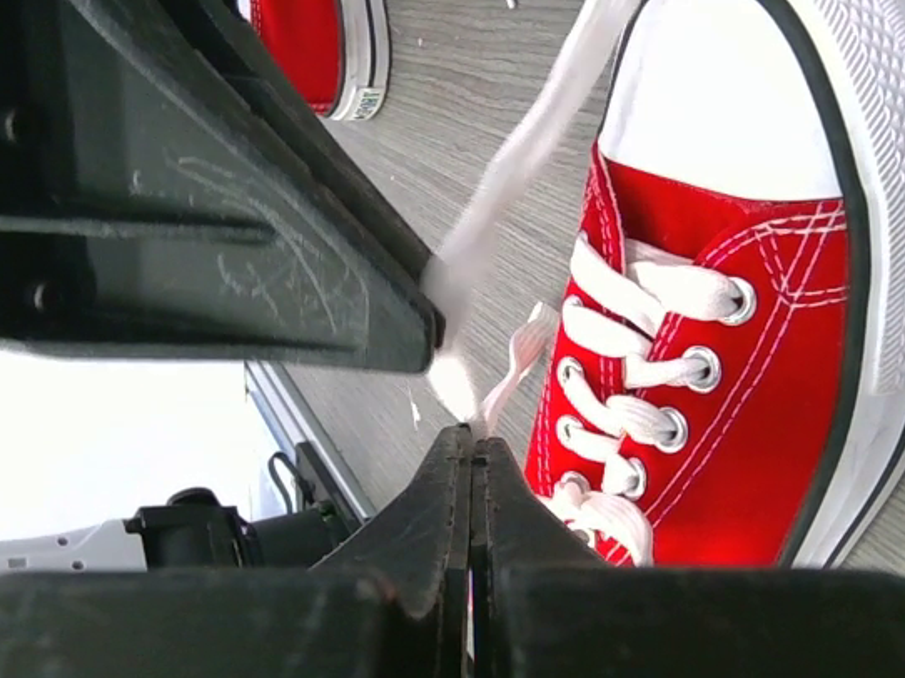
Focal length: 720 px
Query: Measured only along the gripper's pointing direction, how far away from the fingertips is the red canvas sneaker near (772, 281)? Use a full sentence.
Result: The axial distance from the jaws to the red canvas sneaker near (772, 281) is 1.9 centimeters.
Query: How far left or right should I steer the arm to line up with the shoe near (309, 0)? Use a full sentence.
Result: Seen from the wrist camera, the shoe near (309, 0) is offset from the fingertips by 8.3 centimeters to the left.
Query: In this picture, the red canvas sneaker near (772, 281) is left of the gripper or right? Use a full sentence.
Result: In this image, the red canvas sneaker near (772, 281) sits on the gripper's right.
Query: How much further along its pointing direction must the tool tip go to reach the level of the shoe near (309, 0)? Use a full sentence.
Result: For the fingertips to be even with the shoe near (309, 0), the arm must advance 26.9 centimeters.
